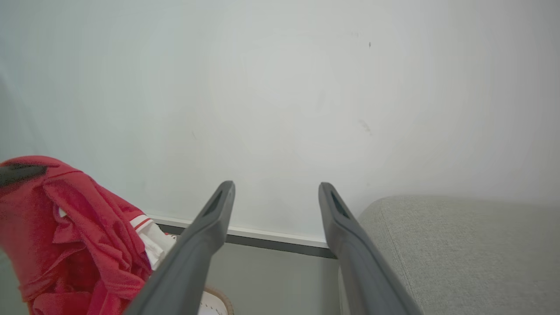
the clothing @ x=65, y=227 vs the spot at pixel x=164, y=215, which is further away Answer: the spot at pixel x=164, y=215
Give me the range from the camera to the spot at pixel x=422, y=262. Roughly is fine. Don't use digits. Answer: twenty-seven centimetres
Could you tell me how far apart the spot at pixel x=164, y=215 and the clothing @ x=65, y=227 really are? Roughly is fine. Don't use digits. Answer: fifty-five centimetres
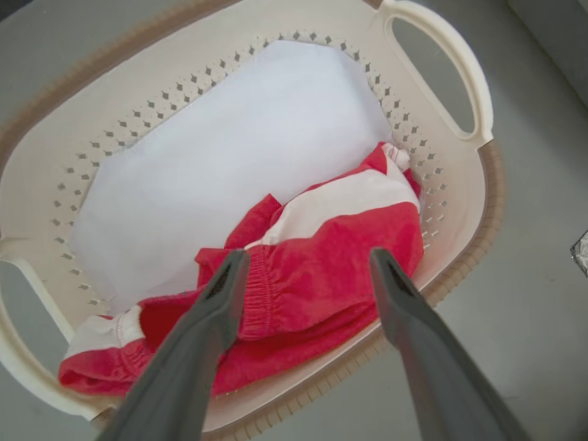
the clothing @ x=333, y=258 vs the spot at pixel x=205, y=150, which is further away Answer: the spot at pixel x=205, y=150
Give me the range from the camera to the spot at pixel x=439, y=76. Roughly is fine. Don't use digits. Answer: thirty-seven centimetres
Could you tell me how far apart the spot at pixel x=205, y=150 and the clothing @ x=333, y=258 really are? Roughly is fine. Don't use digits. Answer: sixteen centimetres
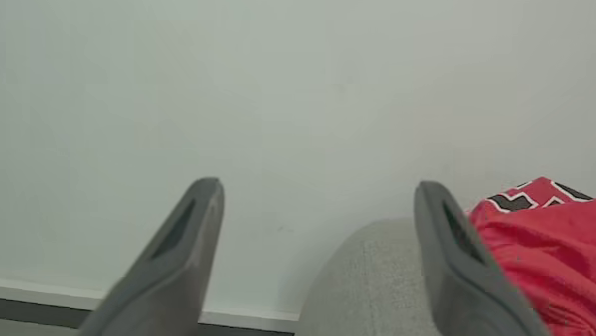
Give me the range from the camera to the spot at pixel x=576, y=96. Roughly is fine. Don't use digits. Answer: fifty-six centimetres
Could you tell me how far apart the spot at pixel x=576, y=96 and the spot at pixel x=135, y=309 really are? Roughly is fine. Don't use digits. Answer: sixty-one centimetres
